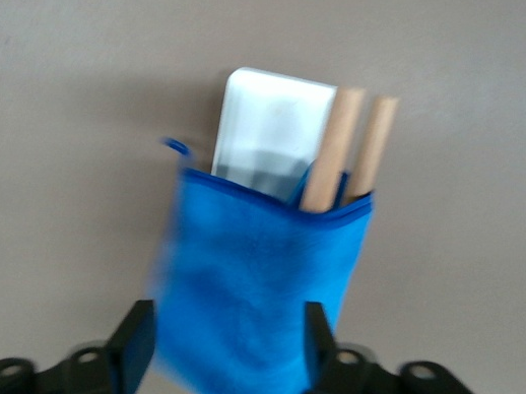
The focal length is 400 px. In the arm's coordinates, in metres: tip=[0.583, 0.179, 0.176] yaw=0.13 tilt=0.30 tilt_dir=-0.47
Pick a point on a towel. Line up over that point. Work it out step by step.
Towel: at (260, 285)
Where the gripper would land: (205, 263)
Offset right in the picture ≈ 0.027 m
Offset up in the picture ≈ -0.007 m
Picture right, in the arm's axes = (cos(yaw), sin(yaw)) = (cos(0.13), sin(0.13)) = (0.992, 0.130)
Picture up, in the arm's axes = (-sin(yaw), cos(yaw)) = (-0.130, 0.992)
Move = offset right × picture right + offset up × picture up = 0.027 × (0.992, 0.130) + (-0.007) × (-0.130, 0.992) = (0.028, -0.003) m
New position = tip + move = (0.583, 0.179) + (0.028, -0.003) = (0.611, 0.176) m
Distance to move = √(0.028² + (-0.003)²) = 0.028 m
Lined up to begin with (within 0.02 m)? 0.028 ≥ 0.02, so no
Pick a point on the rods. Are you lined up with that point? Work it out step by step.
Rods: at (336, 143)
Where the gripper would land: (205, 263)
Offset right in the picture ≈ 0.069 m
Offset up in the picture ≈ 0.071 m
Picture right, in the arm's axes = (cos(yaw), sin(yaw)) = (cos(0.13), sin(0.13)) = (0.992, 0.130)
Picture up, in the arm's axes = (-sin(yaw), cos(yaw)) = (-0.130, 0.992)
Move = offset right × picture right + offset up × picture up = 0.069 × (0.992, 0.130) + 0.071 × (-0.130, 0.992) = (0.059, 0.079) m
New position = tip + move = (0.583, 0.179) + (0.059, 0.079) = (0.642, 0.258) m
Distance to move = √(0.059² + 0.079²) = 0.099 m
Lined up (within 0.02 m)? 0.099 ≥ 0.02, so no
